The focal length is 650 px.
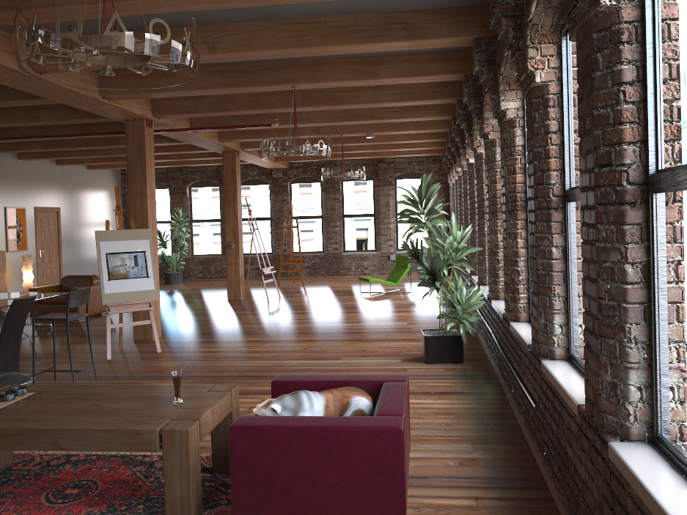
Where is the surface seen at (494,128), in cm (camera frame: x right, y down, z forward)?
(160, -136, 682)

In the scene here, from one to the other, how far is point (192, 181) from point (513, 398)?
1453cm

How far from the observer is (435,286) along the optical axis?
704cm

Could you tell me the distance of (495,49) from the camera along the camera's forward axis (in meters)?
5.49

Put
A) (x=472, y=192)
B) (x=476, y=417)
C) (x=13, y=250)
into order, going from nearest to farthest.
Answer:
(x=476, y=417)
(x=472, y=192)
(x=13, y=250)

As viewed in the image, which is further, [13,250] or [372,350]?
[13,250]

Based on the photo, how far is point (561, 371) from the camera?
375 cm

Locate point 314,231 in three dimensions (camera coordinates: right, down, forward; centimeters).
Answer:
(-82, -72, 1825)

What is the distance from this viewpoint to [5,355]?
679cm

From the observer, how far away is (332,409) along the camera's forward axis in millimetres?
3713

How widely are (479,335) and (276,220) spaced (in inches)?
413

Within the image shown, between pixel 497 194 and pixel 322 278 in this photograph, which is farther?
pixel 322 278

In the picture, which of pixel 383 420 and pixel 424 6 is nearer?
pixel 383 420

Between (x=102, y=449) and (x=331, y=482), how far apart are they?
1.23 metres

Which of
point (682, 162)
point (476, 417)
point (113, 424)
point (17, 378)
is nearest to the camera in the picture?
point (682, 162)

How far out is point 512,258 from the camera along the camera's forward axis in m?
5.53

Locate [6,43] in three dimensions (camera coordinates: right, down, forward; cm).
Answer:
(-304, -193, 579)

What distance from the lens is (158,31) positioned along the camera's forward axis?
8.86 feet

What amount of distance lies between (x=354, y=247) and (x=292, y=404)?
14.5 m

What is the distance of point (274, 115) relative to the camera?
33.4ft

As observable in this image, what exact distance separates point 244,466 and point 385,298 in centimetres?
986

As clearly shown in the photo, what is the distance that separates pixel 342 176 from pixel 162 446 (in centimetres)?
829

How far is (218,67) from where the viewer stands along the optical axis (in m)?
7.26
